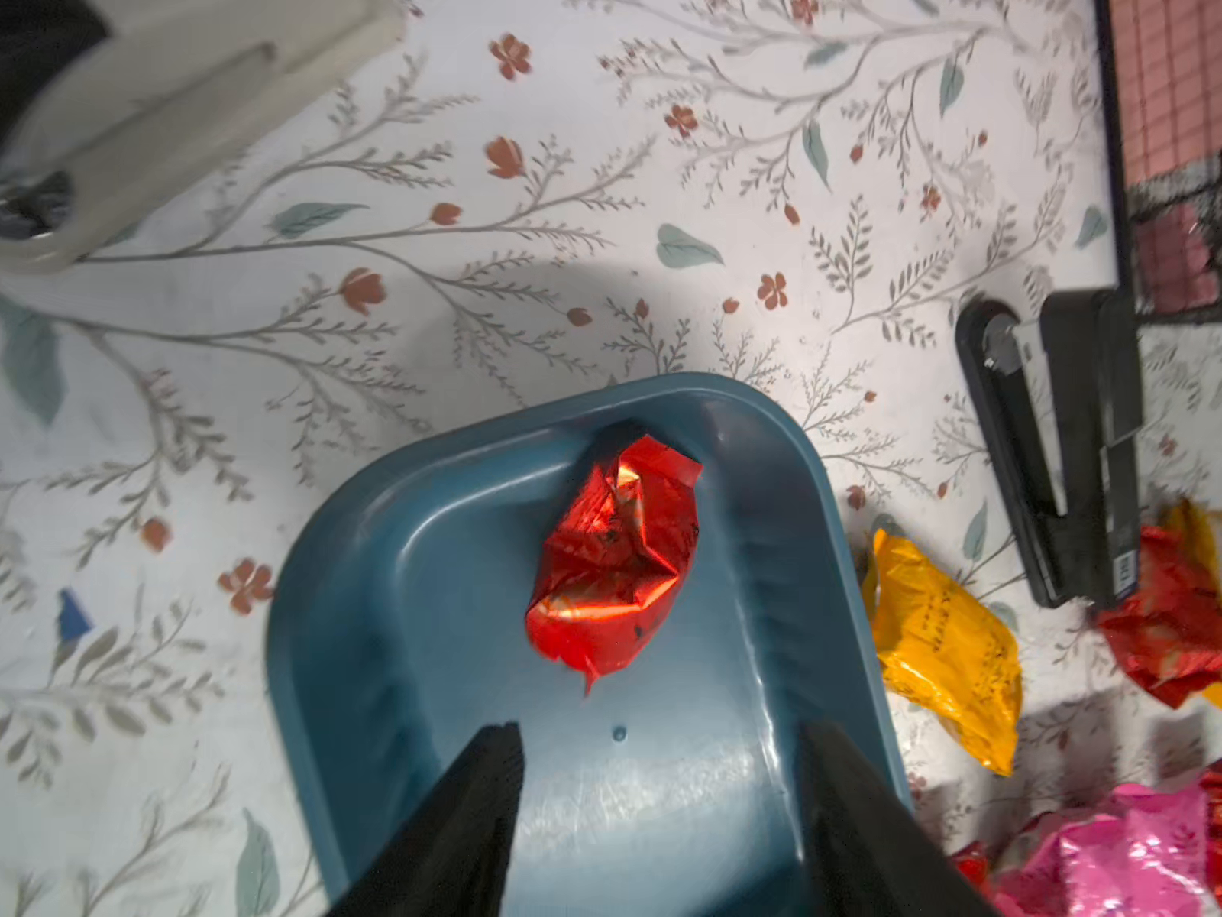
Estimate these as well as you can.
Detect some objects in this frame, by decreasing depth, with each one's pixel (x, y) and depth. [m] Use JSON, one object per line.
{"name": "pink wrapped candy", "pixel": [1175, 257], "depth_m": 0.285}
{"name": "black stapler", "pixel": [1087, 548], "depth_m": 0.252}
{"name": "pink wrapped candy", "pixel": [1141, 852], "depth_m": 0.243}
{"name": "red foil candy wrapper", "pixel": [972, 862], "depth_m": 0.233}
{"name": "yellow wrapped candy", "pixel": [938, 648], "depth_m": 0.210}
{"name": "blue plastic tray", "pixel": [396, 634], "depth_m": 0.188}
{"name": "red foil candy wrapper", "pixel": [612, 569], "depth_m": 0.181}

